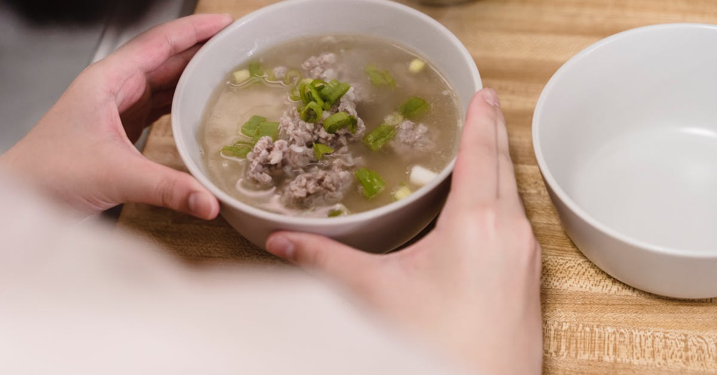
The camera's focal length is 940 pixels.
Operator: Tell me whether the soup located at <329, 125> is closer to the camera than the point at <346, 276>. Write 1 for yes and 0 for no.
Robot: 0
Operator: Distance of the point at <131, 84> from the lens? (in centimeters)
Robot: 51.6 cm
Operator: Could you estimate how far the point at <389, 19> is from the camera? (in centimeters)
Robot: 52.9 cm
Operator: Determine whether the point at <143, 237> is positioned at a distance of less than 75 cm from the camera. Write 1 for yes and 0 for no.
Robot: 1
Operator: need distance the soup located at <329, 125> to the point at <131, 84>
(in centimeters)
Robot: 11.7 cm
